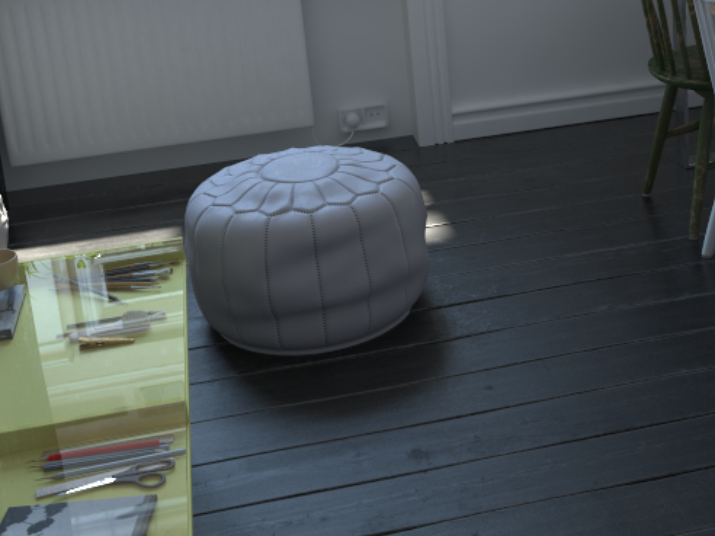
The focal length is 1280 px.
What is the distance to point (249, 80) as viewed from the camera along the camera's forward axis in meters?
4.30

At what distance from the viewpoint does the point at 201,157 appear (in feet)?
14.7

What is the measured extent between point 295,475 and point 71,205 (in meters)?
1.85

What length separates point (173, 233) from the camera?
3949 mm

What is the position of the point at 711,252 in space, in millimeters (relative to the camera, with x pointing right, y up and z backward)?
(942, 37, -3371)

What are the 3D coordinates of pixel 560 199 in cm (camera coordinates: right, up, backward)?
(61, 20, -386)

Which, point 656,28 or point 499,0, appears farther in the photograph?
point 499,0

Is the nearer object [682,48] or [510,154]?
[682,48]

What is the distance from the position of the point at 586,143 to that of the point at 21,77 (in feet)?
6.12

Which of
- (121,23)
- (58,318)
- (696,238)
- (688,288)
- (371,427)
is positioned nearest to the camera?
(371,427)

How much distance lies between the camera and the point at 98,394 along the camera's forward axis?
423 inches

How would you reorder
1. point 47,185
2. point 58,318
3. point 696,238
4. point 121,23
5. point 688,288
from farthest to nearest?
1. point 58,318
2. point 47,185
3. point 121,23
4. point 696,238
5. point 688,288

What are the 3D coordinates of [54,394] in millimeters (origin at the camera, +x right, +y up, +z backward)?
(-2403, -976, -10859)

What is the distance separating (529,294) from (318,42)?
1471 millimetres

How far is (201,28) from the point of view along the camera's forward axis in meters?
4.21

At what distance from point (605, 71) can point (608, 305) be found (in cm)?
149

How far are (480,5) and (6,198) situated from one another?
1.66 meters

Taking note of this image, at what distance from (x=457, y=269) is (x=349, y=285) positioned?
53 cm

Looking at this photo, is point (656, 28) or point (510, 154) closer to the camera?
point (656, 28)

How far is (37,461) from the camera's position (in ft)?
35.4

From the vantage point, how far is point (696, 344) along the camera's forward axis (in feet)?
9.76

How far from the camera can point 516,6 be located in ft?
14.1

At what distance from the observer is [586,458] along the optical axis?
103 inches
